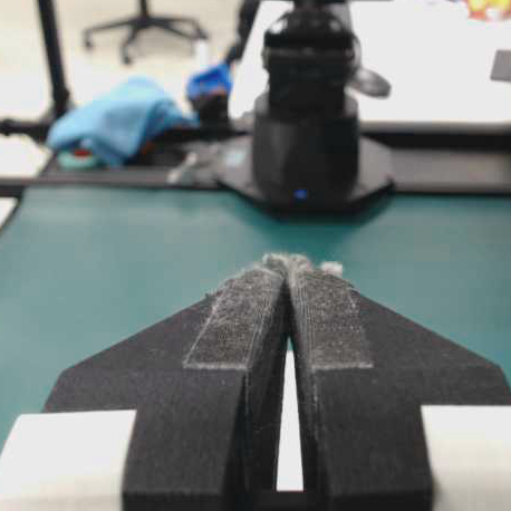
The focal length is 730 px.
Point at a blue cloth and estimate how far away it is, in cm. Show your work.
Pixel: (114, 125)
Opposite edges: (100, 97), (134, 155)
Size in pixels = √((134 − 100)² + (155 − 97)²) = 67 px
Actual size ≈ 8.0 cm
Distance from the camera = focal length × actual size ÷ size in pixels = 730 × 8.0 ÷ 67 = 87.2 cm
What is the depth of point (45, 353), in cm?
56.9
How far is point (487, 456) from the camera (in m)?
0.075
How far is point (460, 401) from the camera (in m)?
0.081
